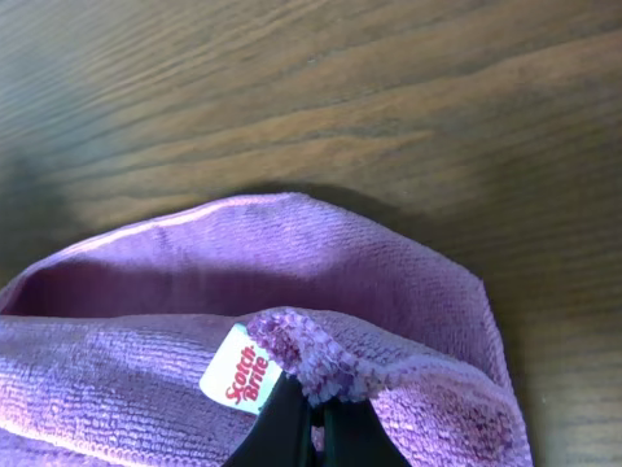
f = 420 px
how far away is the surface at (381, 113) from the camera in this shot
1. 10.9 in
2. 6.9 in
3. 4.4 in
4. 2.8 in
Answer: 2
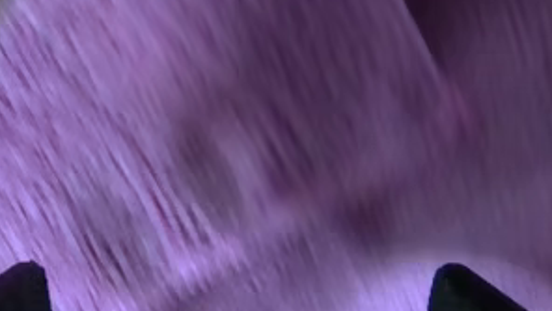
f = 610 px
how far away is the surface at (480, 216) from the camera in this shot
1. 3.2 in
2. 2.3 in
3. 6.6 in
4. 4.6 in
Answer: 4
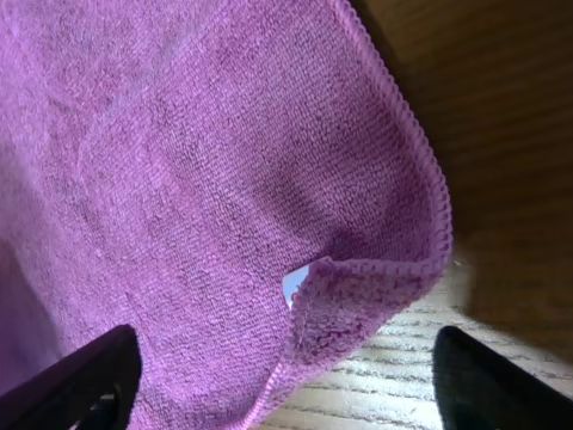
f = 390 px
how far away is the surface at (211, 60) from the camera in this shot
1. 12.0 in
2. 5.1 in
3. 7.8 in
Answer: 2
